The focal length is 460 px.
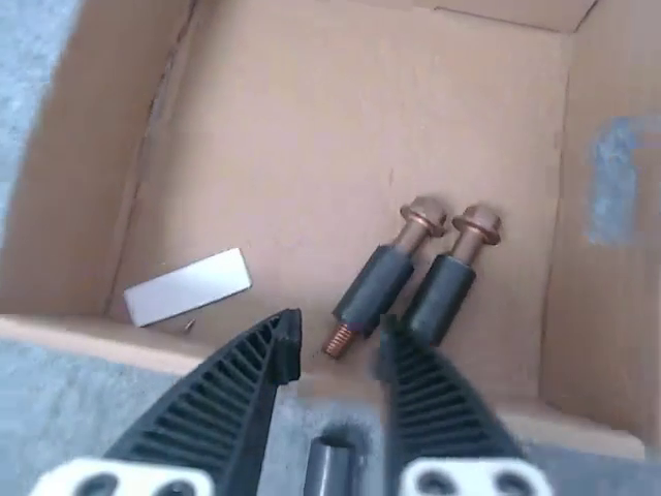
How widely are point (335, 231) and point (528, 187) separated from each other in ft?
0.293

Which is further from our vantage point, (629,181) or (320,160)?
(320,160)

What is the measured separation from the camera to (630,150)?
16.2 centimetres

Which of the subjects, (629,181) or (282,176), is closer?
(629,181)

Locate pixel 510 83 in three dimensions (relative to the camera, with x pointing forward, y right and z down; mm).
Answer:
(220, 80, -78)

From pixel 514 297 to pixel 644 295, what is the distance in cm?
6.1

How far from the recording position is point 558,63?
22.2cm

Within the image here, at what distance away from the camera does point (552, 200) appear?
0.209 meters

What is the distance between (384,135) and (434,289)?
3.03 inches

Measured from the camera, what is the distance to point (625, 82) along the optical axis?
172mm

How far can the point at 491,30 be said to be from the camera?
0.740 ft

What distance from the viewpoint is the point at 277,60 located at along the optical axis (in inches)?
8.66

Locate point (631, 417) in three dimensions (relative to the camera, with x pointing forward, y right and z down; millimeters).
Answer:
(136, 85, 50)

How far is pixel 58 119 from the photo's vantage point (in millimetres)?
150

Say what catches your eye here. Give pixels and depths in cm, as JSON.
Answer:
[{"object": "brown cardboard box", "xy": [609, 208], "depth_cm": 16.8}]

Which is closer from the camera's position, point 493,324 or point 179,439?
point 179,439

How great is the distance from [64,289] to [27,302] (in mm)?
18

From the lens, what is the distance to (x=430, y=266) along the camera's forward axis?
0.201 meters
